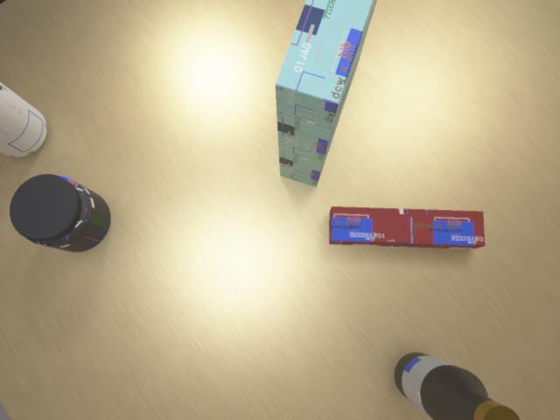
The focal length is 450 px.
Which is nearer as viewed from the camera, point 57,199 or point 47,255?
point 57,199

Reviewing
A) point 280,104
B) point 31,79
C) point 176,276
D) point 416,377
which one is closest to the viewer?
point 280,104

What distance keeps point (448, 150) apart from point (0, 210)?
2.069 ft

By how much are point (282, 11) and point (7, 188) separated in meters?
0.472

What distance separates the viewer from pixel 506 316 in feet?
1.933

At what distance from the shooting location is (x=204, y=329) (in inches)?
23.30

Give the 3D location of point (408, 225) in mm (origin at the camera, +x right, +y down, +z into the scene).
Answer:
(164, 20, 576)

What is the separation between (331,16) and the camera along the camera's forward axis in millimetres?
374

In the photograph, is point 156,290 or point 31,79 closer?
point 156,290

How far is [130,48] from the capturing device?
0.673 metres

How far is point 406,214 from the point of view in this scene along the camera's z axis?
57.9cm

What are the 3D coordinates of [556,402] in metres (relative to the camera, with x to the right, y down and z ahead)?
(0.348, 0.242, 0.568)

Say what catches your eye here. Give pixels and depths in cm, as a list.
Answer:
- box (318, 82): 36.3 cm
- jar (59, 213): 52.3 cm

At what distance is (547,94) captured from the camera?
25.53 inches

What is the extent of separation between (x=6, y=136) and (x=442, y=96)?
59.2cm

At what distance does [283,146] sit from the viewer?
50.4 centimetres

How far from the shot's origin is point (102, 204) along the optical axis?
599mm

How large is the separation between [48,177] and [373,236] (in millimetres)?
400
